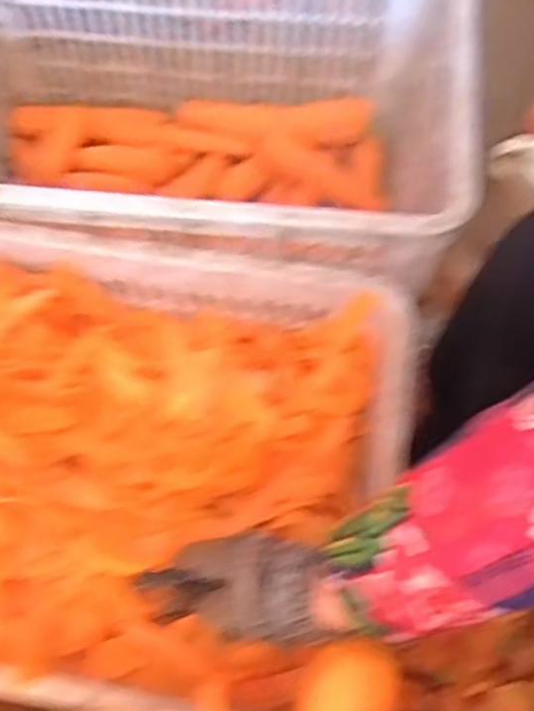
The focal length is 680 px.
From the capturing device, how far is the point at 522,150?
2.274 ft

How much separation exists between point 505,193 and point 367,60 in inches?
9.05

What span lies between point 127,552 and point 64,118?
0.594 metres

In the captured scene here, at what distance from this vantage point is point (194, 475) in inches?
22.10

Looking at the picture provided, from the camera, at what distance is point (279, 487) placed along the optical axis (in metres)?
0.548

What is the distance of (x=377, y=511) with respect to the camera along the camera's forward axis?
364 millimetres

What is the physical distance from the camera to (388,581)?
1.137ft

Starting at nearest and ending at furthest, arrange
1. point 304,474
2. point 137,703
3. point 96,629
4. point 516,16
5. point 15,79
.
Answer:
point 137,703 < point 96,629 < point 304,474 < point 15,79 < point 516,16

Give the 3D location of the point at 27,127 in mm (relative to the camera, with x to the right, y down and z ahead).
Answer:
(-308, -286, 887)

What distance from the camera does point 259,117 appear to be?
0.862m

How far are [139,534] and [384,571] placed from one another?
238 mm

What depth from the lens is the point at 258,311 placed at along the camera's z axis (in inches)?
23.53

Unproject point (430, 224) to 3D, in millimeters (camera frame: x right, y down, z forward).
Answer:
(119, -94, 537)

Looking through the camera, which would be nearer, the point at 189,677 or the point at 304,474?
the point at 189,677

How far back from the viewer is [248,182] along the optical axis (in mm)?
865

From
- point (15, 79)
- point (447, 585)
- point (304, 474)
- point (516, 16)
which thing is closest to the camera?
point (447, 585)

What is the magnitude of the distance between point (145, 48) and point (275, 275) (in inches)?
16.08

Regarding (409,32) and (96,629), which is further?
(409,32)

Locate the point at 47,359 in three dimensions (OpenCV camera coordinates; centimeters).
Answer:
(-18.1, 0.5, 54.9)

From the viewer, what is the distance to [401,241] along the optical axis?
54.6cm

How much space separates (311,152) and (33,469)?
52.6cm

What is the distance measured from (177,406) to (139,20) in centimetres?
45.5
